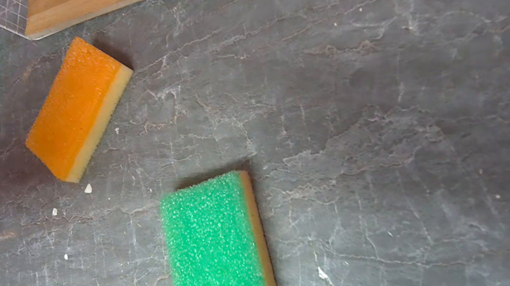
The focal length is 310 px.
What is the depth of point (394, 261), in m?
0.187
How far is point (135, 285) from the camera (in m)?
0.259
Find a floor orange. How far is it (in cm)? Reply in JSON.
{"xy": [76, 109], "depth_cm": 29.1}
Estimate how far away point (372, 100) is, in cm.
20.6
